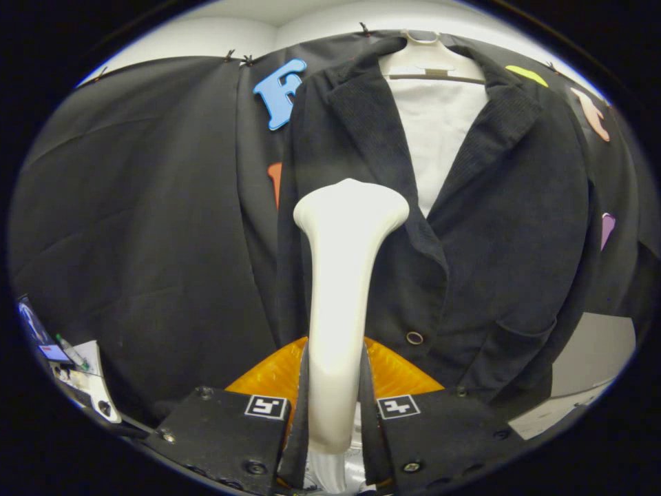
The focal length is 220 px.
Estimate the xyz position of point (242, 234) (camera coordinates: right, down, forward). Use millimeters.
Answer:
(-348, -61, 823)

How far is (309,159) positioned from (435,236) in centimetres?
17.3

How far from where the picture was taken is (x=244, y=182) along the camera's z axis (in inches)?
30.09

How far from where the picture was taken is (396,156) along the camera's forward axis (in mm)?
188

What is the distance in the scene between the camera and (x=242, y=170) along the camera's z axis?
0.751 m

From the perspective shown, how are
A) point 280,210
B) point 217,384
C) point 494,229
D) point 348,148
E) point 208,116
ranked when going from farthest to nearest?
point 217,384 > point 208,116 > point 280,210 > point 348,148 > point 494,229

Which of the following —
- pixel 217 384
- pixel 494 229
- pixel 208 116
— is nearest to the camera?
pixel 494 229

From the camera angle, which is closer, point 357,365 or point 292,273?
point 357,365

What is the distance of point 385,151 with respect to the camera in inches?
7.40

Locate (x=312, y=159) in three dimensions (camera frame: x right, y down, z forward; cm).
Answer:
(-2.2, -11.9, 24.1)

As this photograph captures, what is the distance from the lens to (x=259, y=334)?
0.992 metres

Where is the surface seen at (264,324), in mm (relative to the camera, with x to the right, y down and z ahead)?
(-326, 422, 988)

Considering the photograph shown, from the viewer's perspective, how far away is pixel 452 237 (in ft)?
0.657

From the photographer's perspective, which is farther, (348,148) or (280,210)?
(280,210)

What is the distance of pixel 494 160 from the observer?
14.6 cm

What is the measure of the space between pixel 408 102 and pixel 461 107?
0.059m

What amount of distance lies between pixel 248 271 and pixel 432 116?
34.37 inches

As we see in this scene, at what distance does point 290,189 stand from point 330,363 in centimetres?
25.7

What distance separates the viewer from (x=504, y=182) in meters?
0.153

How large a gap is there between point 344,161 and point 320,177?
1.45 inches

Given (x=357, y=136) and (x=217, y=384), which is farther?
(x=217, y=384)

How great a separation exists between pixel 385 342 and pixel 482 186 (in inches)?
9.30

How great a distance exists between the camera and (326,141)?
21.9cm
